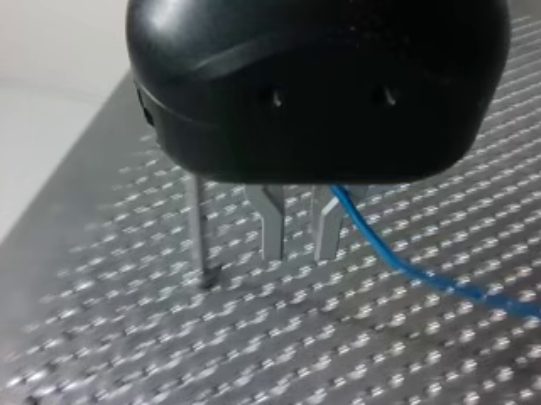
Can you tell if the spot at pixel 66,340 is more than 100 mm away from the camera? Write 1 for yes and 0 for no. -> 1
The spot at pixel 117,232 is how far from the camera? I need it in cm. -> 34.2 cm
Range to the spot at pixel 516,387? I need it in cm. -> 28.5 cm
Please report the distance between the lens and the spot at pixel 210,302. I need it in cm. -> 30.9 cm
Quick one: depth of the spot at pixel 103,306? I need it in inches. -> 11.9 in
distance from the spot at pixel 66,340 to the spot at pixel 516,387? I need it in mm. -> 251 mm
